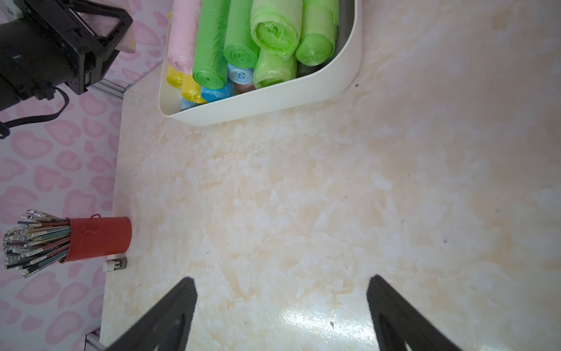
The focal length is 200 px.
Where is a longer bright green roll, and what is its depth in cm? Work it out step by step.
Position in the image: (275, 70)
Endpoints: (255, 68), (296, 75)
Size in the image = √((296 − 255)² + (75 − 68)²) = 42 px
Actual size ≈ 5.0 cm
Distance = focal length × actual size ÷ size in the image = 200 × 5.0 ÷ 42 = 23.8 cm
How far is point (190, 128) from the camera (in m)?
0.447
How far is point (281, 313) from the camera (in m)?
0.279
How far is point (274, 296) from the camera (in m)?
0.289
